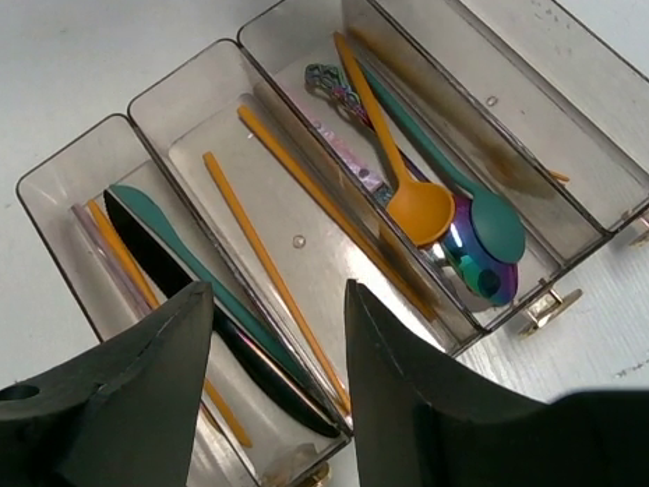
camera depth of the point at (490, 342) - 32.2 cm.
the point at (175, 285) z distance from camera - 33.9 cm.
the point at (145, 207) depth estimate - 35.6 cm.
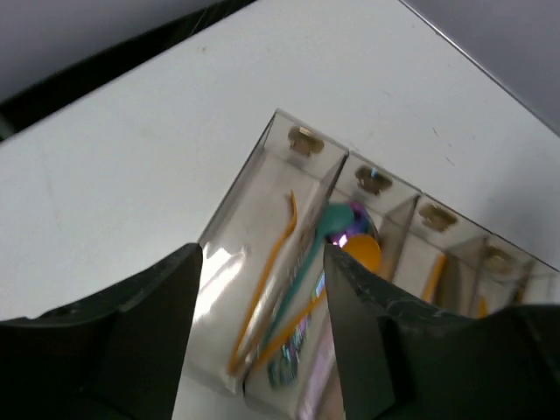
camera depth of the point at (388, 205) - 35.8 cm.
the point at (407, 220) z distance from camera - 31.6 cm.
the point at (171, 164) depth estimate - 34.2 cm.
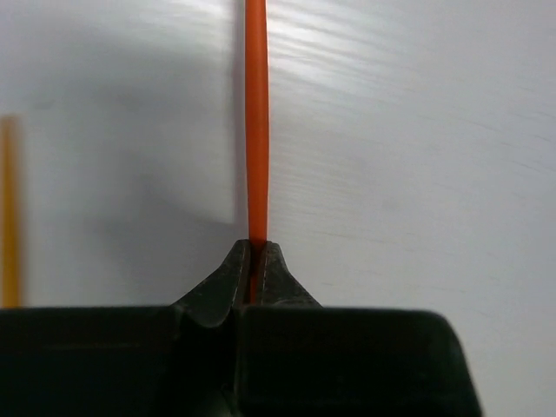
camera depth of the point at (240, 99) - 13.6 cm.
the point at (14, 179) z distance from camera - 12.9 cm.
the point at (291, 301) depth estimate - 8.3 cm.
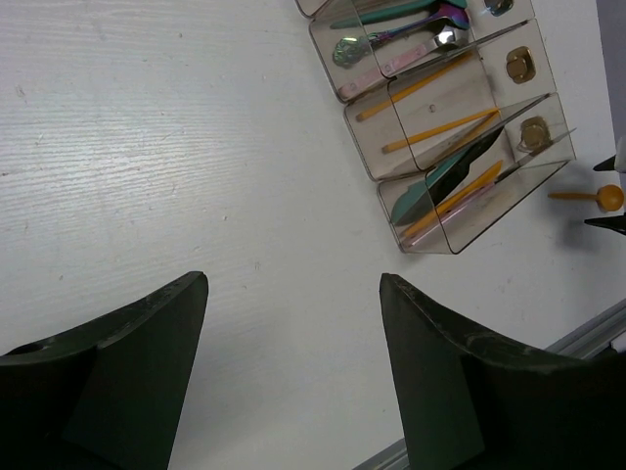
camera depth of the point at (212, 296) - 28.8 cm.
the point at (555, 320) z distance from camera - 51.4 cm.
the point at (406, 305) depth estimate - 11.1 cm.
